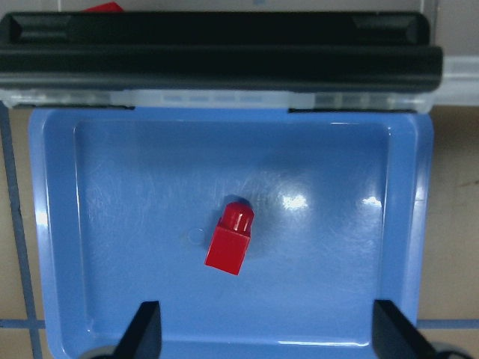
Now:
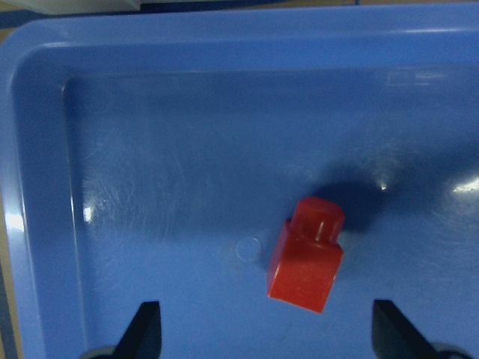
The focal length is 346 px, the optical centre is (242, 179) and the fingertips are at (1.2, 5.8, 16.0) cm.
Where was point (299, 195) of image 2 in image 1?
[228, 201]
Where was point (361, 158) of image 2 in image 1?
[269, 178]
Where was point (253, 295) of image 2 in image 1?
[198, 266]
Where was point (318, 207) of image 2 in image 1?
[238, 208]
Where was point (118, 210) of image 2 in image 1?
[109, 209]
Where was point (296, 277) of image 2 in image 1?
[221, 252]
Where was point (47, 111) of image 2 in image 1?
[64, 144]
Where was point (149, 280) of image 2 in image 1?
[129, 256]
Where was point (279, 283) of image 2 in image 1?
[211, 256]
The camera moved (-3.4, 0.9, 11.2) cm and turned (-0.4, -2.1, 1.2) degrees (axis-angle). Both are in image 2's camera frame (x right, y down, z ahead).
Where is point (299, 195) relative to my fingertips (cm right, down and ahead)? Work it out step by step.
Same point in image 1: (228, 201)
Lens distortion: small
Corrected for the turn = (228, 201) rotated by (0.4, 2.1, -1.2) degrees = (241, 199)
Disparity in x = 241 - 299 = -58 px
Pixels from centre = 241 - 242 = -1 px
Depth = (focal length * move right - pixels from centre * move ahead) / disparity = (346 * (-3.4) - (-1) * 11.2) / (-58) = (-1176.4 - (-11.2)) / (-58) = -1165.2 / (-58) = 20.1 cm
Right of the camera = (x - centre x) * depth / focal length = (299 - 242) * 20.1 / 346 = 3.3 cm
Down from the camera = (y - centre y) * depth / focal length = (195 - 179) * 20.1 / 346 = 0.9 cm
From the fingertips = (right, down, depth) - fingertips = (3.3, 0.9, 20.1) - (1.2, 5.8, 16.0) = (2.1, -4.9, 4.1) cm
Between the fingers? no
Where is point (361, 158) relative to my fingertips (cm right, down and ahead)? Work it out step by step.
Same point in image 1: (269, 178)
Lens distortion: small
Corrected for the turn = (269, 178) rotated by (0.4, 2.1, -1.2) degrees = (282, 175)
Disparity in x = 282 - 361 = -79 px
Pixels from centre = 282 - 242 = 40 px
Depth = (focal length * move right - pixels from centre * move ahead) / disparity = (346 * (-3.4) - 40 * 11.2) / (-79) = (-1176.4 - 448) / (-79) = -1624.4 / (-79) = 20.6 cm
Right of the camera = (x - centre x) * depth / focal length = (361 - 242) * 20.6 / 346 = 7.1 cm
Down from the camera = (y - centre y) * depth / focal length = (158 - 179) * 20.6 / 346 = -1.3 cm
From the fingertips = (right, down, depth) - fingertips = (7.1, -1.3, 20.6) - (1.2, 5.8, 16.0) = (5.9, -7.1, 4.6) cm
Between the fingers? no
